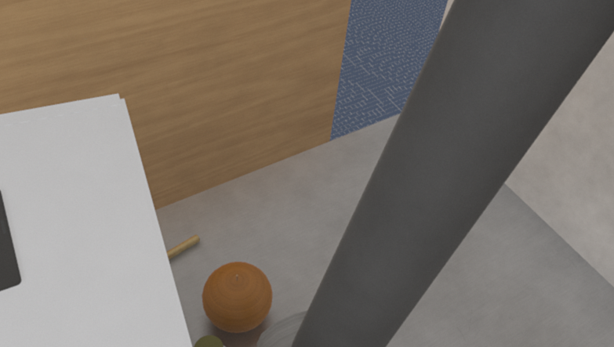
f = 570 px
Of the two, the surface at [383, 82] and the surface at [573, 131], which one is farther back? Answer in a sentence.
Measured from the camera, the farther of the surface at [383, 82] and the surface at [573, 131] is the surface at [383, 82].

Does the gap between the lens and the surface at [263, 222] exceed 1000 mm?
no

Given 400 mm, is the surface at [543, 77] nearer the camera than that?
yes

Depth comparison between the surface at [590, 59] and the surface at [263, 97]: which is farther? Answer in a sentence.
Of the surface at [590, 59] and the surface at [263, 97], the camera is farther from the surface at [263, 97].

